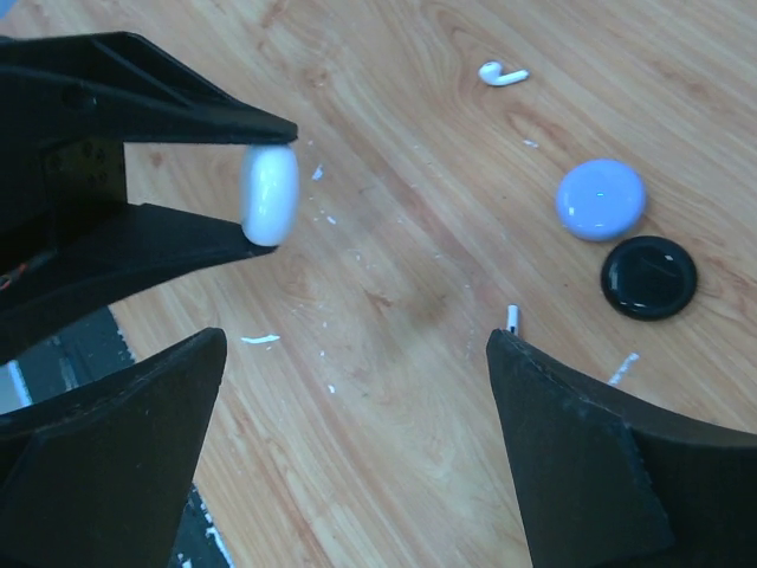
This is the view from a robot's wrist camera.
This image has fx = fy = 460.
Moving your eyes upward from the bottom of the picture, which do you hit first: the small white earbud near <490, 71> or the black disc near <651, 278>?
The black disc
To tow the small white earbud near <490, 71> farther from the black disc, which way should the robot drag it, right or left?
Left
In a mirrored copy of this image, which would be further right, the black disc or the small white earbud near <490, 71>?
The small white earbud
Cropping slivers off the image's upper edge, which object is lost sooner, the black disc or the small white earbud near <490, 71>?
The small white earbud
